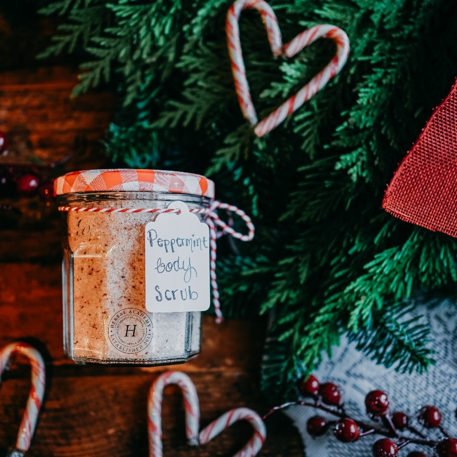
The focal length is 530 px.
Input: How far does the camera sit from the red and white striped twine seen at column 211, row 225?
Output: approx. 28.9 centimetres
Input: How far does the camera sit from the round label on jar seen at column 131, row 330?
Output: approx. 26.3 centimetres
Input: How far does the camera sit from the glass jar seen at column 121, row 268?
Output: approx. 26.0 centimetres
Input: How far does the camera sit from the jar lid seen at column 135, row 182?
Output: approx. 25.6 centimetres
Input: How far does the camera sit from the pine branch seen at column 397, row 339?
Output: approx. 29.9 centimetres
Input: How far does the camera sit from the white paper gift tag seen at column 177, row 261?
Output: approx. 26.2 centimetres
